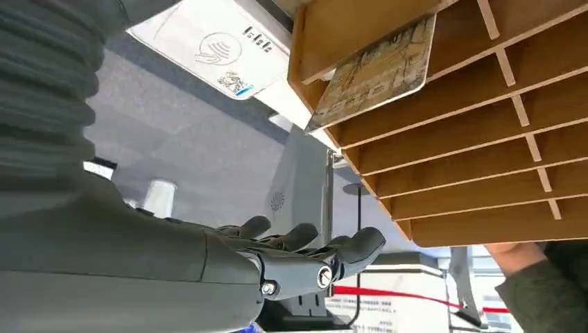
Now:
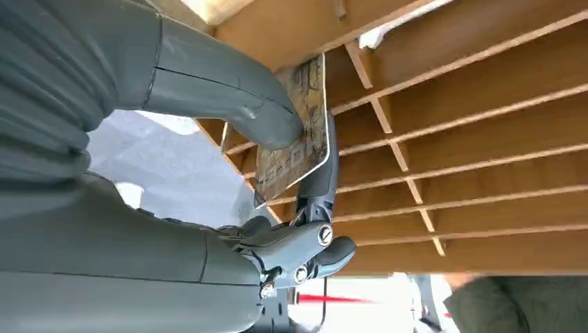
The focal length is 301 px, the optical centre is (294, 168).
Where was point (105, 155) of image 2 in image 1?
[142, 153]
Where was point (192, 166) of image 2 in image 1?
[223, 161]
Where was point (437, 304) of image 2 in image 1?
[475, 296]
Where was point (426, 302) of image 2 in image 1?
[463, 294]
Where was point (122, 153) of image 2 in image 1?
[156, 150]
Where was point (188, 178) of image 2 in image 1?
[219, 173]
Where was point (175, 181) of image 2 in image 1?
[206, 176]
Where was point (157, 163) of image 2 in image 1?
[189, 159]
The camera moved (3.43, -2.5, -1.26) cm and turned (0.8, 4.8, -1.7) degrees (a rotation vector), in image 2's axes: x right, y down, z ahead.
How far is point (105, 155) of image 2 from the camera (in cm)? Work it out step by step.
Match in image 1: (142, 153)
Lens distortion: small
With the camera's turn undone = (142, 153) rotated by (-0.8, -4.8, 1.7) degrees = (109, 151)
Disparity in x = 109 - 105 = 4 px, too small to triangulate
Depth by eye: about 217.2 cm
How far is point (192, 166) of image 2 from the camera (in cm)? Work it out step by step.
Match in image 1: (223, 161)
Lens distortion: small
With the camera's turn undone = (223, 161) rotated by (-0.8, -4.8, 1.7) degrees = (196, 163)
Disparity in x = 196 - 192 = 4 px, too small to triangulate
Depth by eye: about 224.7 cm
